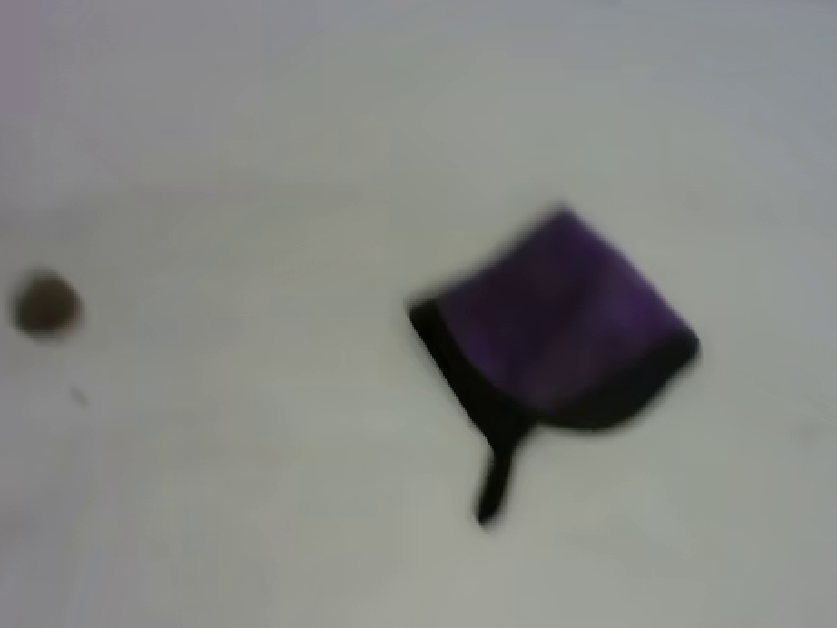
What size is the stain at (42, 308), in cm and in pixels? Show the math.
Actual span: about 3.4 cm
Edge pixels: (20, 331), (68, 283)
Span in the image = sqrt((68 - 20)^2 + (331 - 283)^2) = 68 px
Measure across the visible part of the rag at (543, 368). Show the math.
Actual span: about 10.7 cm
Edge pixels: (474, 273), (589, 431)
Span in the image = sqrt((589 - 474)^2 + (431 - 273)^2) = 195 px
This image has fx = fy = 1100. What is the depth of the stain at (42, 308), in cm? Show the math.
Depth = focal length * actual span / span in the image = 1100 * 3.4 / 68 = 55.0 cm
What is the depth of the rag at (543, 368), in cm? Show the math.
Depth = focal length * actual span / span in the image = 1100 * 10.7 / 195 = 60.4 cm
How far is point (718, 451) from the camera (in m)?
0.57
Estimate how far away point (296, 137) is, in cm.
62.5
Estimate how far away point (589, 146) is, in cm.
63.6
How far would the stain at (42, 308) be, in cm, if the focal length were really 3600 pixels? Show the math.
Depth = focal length * actual span / span in the image = 3600 * 3.4 / 68 = 180.0 cm
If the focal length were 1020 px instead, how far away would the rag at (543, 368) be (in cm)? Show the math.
Depth = focal length * actual span / span in the image = 1020 * 10.7 / 195 = 56.0 cm
